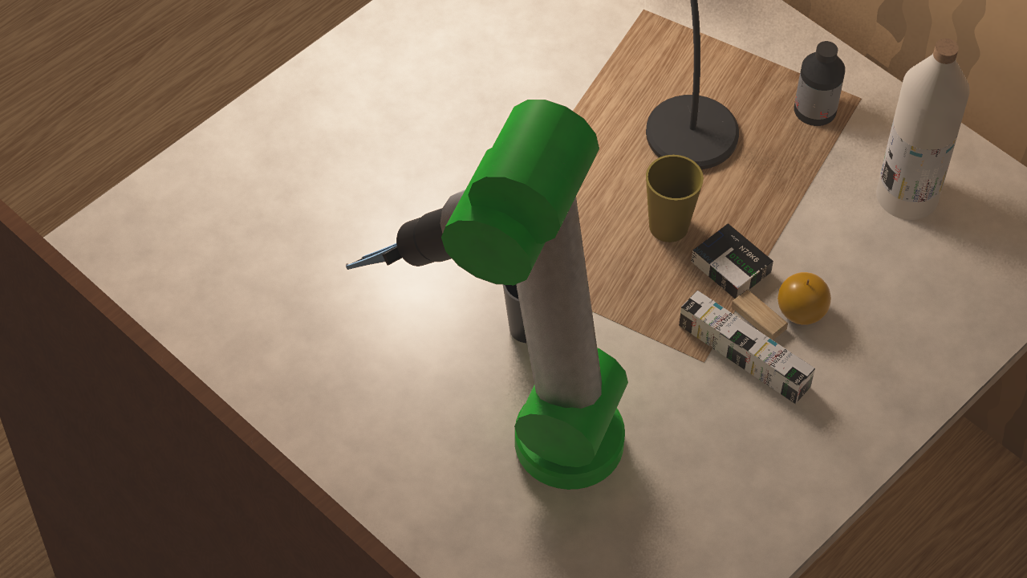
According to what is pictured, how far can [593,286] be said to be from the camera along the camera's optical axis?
114.65 inches

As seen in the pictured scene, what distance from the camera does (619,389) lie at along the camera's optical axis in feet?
8.817

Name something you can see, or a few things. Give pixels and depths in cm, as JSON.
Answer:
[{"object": "bottle", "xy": [923, 134], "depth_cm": 283.6}]

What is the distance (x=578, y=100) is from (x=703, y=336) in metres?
0.449

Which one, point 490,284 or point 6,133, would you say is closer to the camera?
point 490,284

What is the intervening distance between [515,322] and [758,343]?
0.320 metres

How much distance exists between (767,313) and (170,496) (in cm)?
82.4

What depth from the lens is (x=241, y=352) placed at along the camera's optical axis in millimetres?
2845

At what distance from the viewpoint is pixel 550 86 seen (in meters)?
3.119

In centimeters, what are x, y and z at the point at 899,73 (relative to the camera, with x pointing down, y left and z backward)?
(-33.5, -59.9, -332.5)

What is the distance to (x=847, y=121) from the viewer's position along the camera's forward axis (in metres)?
3.086

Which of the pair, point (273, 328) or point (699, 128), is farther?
point (699, 128)

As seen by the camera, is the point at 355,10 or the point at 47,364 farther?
the point at 355,10

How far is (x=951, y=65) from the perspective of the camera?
2.768 meters

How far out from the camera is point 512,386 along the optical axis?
2.819m

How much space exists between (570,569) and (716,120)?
2.440 ft

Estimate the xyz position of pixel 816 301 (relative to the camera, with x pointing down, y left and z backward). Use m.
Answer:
(0.016, -0.401, -2.834)

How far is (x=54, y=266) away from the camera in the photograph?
250.1cm
